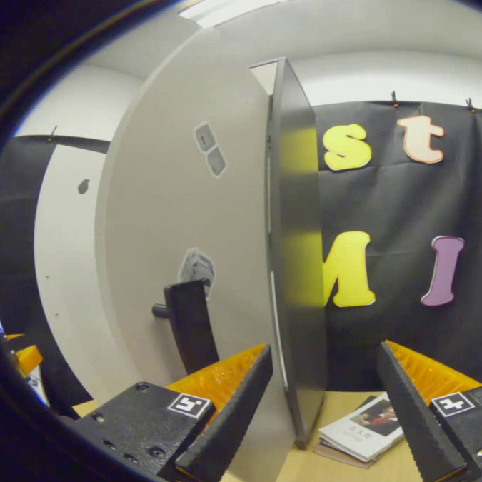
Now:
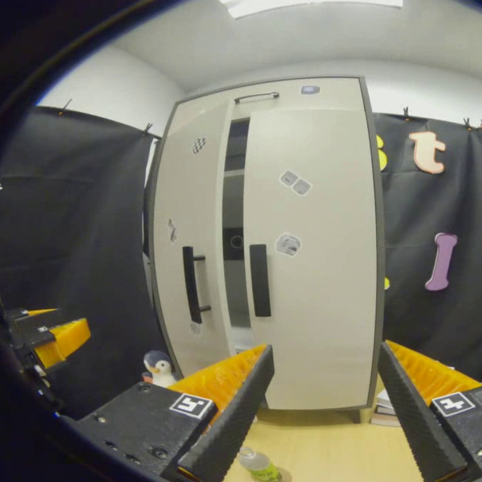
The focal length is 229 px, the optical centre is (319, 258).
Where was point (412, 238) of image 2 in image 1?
[404, 243]
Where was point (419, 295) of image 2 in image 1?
[414, 313]
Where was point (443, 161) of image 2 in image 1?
[442, 148]
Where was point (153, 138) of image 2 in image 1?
hidden
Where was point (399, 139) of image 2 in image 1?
[386, 127]
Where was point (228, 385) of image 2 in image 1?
on the gripper
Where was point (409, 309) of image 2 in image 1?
[399, 329]
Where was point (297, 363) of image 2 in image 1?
hidden
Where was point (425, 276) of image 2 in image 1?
[422, 289]
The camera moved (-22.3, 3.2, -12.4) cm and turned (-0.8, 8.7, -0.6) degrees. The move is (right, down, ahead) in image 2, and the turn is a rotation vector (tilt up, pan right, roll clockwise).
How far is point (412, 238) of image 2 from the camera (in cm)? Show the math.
Match in image 1: (404, 243)
Lens distortion: too large to triangulate
Estimated depth ≈ 95.8 cm
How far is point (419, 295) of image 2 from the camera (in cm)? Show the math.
Match in image 1: (414, 313)
Lens distortion: too large to triangulate
Estimated depth ≈ 97.3 cm
